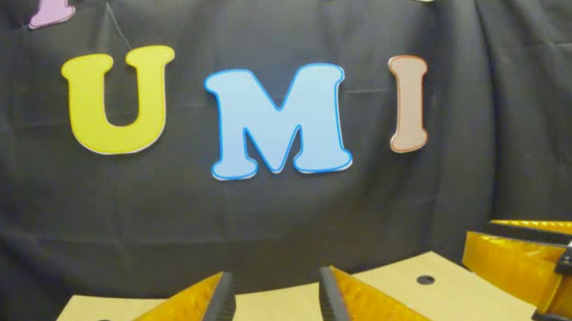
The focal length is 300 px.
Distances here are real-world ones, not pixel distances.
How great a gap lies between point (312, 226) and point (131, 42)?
60.3 centimetres

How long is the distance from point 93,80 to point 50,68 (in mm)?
129

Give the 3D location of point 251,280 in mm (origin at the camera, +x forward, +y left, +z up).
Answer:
(628, 78, -317)

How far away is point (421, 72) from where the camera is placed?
631mm

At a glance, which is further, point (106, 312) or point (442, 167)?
point (442, 167)

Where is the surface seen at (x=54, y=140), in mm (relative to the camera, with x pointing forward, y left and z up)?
(494, 503, 44)

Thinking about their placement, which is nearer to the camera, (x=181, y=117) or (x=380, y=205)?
(x=181, y=117)

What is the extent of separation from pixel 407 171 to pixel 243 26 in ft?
1.73

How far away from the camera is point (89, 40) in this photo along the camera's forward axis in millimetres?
485

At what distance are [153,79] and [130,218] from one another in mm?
338

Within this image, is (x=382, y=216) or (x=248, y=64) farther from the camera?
(x=382, y=216)

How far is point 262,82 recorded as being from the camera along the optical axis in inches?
22.29

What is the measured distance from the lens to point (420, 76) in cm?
63.2

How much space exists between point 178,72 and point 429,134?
596 mm

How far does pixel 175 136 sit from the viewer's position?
0.56m

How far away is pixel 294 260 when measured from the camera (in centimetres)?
64.8

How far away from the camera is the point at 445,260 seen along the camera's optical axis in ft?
2.21

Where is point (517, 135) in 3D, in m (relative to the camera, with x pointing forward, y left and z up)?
(0.628, -0.646, 0.072)

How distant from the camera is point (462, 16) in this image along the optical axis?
0.64 metres

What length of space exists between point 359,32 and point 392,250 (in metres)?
0.61

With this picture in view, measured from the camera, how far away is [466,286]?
533 millimetres
